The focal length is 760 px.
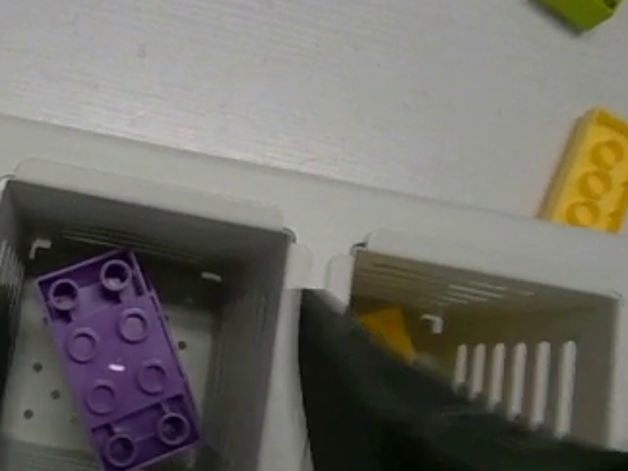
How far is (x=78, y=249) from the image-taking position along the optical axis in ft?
0.907

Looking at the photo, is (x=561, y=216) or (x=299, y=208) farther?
(x=561, y=216)

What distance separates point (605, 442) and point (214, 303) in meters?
0.143

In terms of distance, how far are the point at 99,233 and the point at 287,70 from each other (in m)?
0.150

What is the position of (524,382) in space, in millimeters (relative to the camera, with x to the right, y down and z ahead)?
(64, 46, 252)

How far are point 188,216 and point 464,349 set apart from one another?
0.463 feet

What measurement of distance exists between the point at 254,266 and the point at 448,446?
163 millimetres

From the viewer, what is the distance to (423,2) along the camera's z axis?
36.8 cm

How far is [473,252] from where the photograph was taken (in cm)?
21.1

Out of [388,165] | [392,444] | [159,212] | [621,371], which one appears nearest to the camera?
[392,444]

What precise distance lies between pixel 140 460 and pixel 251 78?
18.1 cm

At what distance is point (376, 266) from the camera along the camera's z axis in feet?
0.722

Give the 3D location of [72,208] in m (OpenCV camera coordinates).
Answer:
(-0.065, -0.007, 0.198)

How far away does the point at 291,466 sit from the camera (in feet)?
0.617

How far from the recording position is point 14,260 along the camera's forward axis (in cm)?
22.6

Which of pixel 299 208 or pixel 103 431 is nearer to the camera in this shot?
pixel 299 208

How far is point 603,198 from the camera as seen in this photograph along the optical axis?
371mm

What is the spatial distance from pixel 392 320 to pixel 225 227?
11.0cm

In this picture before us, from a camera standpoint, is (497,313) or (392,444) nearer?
(392,444)

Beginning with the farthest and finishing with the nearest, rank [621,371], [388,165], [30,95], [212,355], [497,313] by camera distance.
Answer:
1. [388,165]
2. [30,95]
3. [212,355]
4. [497,313]
5. [621,371]

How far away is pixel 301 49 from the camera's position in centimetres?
34.8

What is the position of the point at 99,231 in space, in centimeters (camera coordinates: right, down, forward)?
(-6.4, -0.1, 22.0)

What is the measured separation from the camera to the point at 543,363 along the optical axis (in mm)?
246
